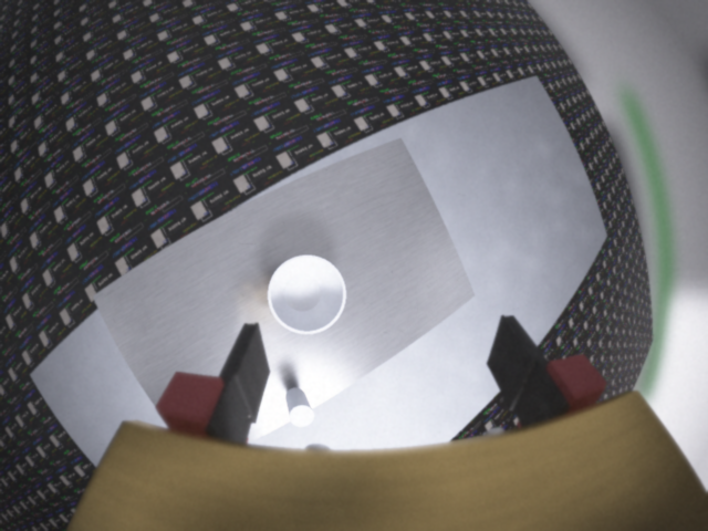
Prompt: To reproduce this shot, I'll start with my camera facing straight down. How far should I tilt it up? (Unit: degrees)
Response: 18

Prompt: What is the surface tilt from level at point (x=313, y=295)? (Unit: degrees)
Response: 1

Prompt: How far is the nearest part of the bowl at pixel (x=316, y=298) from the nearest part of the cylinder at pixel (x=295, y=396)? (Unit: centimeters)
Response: 9.5

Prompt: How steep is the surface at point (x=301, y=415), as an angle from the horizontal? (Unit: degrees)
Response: 0

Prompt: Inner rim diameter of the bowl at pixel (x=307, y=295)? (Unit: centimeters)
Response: 9.4

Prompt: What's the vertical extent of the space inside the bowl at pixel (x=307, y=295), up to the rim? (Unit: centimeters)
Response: 4.7

